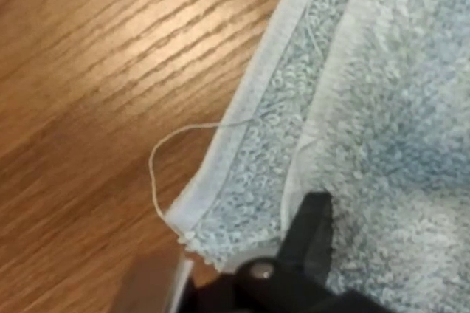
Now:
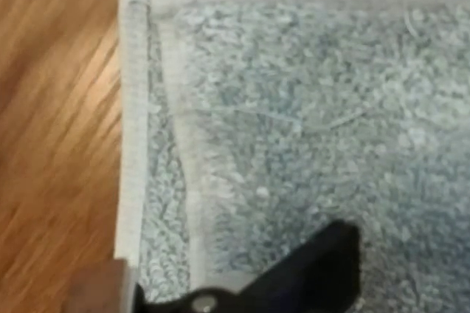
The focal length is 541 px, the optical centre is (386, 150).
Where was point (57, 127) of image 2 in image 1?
[4, 31]
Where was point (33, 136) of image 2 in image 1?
out of view
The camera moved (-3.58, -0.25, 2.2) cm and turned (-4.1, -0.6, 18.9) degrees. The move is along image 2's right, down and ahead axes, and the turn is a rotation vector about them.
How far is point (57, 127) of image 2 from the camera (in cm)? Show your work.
Match in image 1: (4, 31)
Lens distortion: small
With the camera's turn undone = (4, 31) rotated by (4.1, 0.6, -18.9) degrees = (-16, 122)
Disparity in x = -16 - 57 = -73 px
Pixels from centre = -16 - 386 = -402 px
Depth = (focal length · move right - pixels from centre · move ahead) / disparity = (541 · (-3.58) - (-402) · 2.2) / (-73) = (-1936.78 - (-884.4)) / (-73) = -1052.38 / (-73) = 14.4 cm
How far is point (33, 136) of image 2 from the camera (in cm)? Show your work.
Match in image 1: out of view, so can't triangulate
Estimated depth ≈ 14.5 cm
